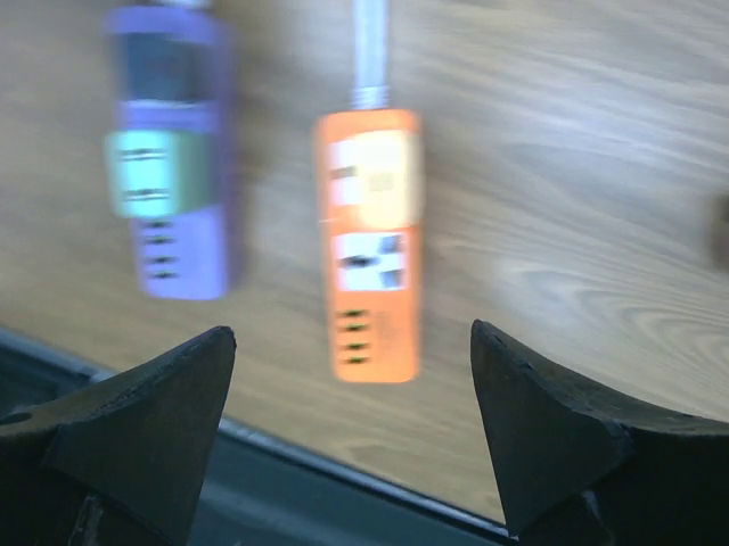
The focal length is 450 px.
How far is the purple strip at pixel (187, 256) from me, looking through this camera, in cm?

26.6cm

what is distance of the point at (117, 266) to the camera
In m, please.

0.310m

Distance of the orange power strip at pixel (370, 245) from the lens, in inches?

10.0in

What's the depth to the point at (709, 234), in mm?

261mm

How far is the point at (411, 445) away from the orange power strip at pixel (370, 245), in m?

0.164m

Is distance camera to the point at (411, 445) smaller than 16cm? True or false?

false

